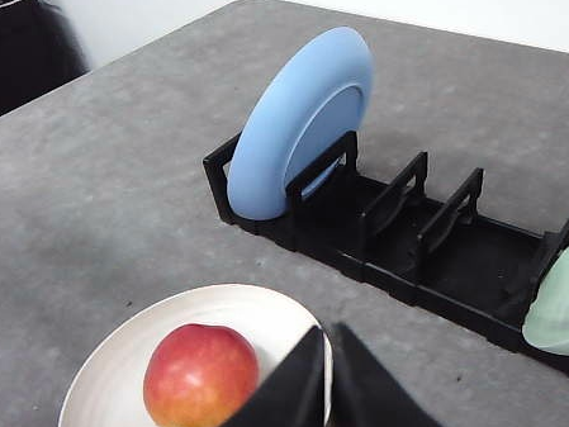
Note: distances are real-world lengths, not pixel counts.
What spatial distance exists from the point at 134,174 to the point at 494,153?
0.423 m

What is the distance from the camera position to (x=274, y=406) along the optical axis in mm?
89

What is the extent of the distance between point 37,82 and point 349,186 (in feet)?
4.782

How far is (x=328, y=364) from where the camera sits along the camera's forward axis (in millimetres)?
221

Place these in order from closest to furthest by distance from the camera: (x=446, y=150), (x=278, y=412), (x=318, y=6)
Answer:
(x=278, y=412) → (x=446, y=150) → (x=318, y=6)

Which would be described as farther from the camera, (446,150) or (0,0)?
(0,0)

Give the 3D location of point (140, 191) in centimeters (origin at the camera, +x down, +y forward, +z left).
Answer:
(-2.5, 67.9, 16.7)

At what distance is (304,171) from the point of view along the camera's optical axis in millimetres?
522

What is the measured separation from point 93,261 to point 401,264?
31.1 cm

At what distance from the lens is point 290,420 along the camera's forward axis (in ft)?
0.277

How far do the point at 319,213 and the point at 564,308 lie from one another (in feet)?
0.795

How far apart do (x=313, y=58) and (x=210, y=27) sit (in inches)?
24.85

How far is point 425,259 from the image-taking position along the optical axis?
1.542 ft

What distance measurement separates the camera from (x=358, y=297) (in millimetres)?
499

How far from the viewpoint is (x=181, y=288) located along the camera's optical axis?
0.548 metres

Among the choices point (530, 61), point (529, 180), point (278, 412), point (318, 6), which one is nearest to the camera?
point (278, 412)

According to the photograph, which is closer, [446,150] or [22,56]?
[446,150]

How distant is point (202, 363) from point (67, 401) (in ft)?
0.425

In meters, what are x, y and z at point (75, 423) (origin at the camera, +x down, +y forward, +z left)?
(0.152, 0.431, 0.150)

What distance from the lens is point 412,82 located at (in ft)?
2.516

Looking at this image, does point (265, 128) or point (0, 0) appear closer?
point (265, 128)

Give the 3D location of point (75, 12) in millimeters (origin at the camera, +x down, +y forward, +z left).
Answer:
(-573, 1677, 591)

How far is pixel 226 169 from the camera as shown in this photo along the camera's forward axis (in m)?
0.580
